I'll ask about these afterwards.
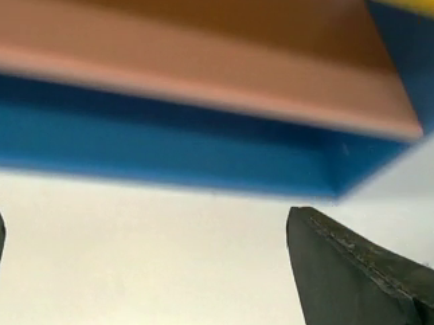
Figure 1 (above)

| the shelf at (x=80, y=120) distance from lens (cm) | 48.4 |
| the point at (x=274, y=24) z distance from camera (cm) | 48.1 |
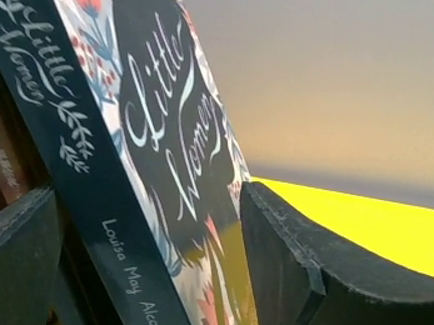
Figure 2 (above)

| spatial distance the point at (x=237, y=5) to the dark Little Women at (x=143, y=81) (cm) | 16.9 |
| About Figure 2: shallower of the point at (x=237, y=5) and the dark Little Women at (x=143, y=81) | dark Little Women at (x=143, y=81) |
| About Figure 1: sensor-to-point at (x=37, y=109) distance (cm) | 46.6 |
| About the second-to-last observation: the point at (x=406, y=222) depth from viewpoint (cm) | 65.7 |
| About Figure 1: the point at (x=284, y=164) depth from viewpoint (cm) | 58.8 |
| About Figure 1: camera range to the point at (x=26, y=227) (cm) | 41.5 |
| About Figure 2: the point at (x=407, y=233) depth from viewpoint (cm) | 32.1 |
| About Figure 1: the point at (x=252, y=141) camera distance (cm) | 58.3 |
